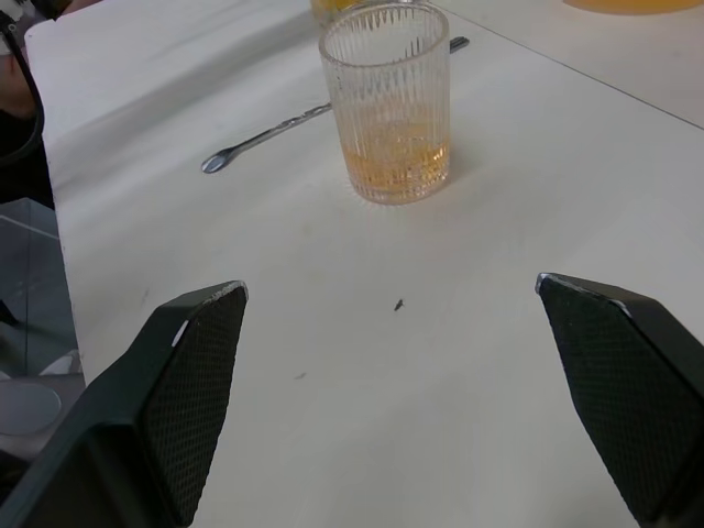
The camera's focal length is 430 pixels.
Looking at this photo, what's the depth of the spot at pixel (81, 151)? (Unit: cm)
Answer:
38.0
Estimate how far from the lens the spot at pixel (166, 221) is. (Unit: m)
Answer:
0.307
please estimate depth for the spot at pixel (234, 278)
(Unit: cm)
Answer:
26.5
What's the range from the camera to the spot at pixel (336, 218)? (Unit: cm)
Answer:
28.4
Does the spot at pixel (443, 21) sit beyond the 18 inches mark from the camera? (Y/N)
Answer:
N.
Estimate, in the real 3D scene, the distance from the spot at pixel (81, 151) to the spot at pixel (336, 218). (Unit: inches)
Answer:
10.1
